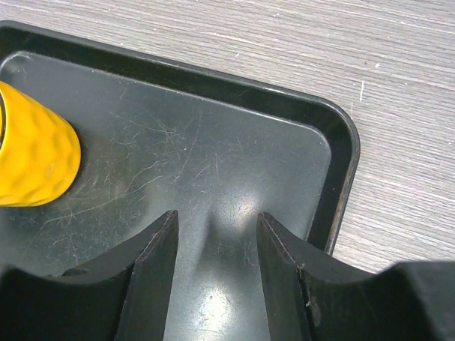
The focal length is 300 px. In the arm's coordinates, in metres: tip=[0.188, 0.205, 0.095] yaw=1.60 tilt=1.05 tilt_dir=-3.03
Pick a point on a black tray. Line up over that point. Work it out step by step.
Black tray: pixel (220, 148)
Going straight down, the gripper lands at: (232, 223)
Error right in the picture ≈ -0.009 m
Error up in the picture ≈ 0.061 m
Picture right, in the arm's axes = (cos(yaw), sin(yaw)) = (cos(1.60), sin(1.60)) = (-0.029, 1.000)
Picture up, in the arm's axes = (-sin(yaw), cos(yaw)) = (-1.000, -0.029)
Move = error right × picture right + error up × picture up = -0.009 × (-0.029, 1.000) + 0.061 × (-1.000, -0.029) = (-0.061, -0.011) m
Target = tip + move = (0.188, 0.205) + (-0.061, -0.011) = (0.127, 0.194) m
Length of the move = √((-0.061)² + (-0.011)²) = 0.062 m
Lined up before the move (within 0.02 m)? 0.062 ≥ 0.02, so no
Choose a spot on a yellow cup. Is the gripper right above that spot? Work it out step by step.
Yellow cup: pixel (32, 146)
Going straight down, the gripper lands at: (232, 223)
Error right in the picture ≈ -0.119 m
Error up in the picture ≈ 0.045 m
Picture right, in the arm's axes = (cos(yaw), sin(yaw)) = (cos(1.60), sin(1.60)) = (-0.029, 1.000)
Picture up, in the arm's axes = (-sin(yaw), cos(yaw)) = (-1.000, -0.029)
Move = error right × picture right + error up × picture up = -0.119 × (-0.029, 1.000) + 0.045 × (-1.000, -0.029) = (-0.042, -0.120) m
Target = tip + move = (0.188, 0.205) + (-0.042, -0.120) = (0.146, 0.085) m
Length of the move = √((-0.042)² + (-0.120)²) = 0.127 m
Lined up (within 0.02 m)? 0.127 ≥ 0.02, so no
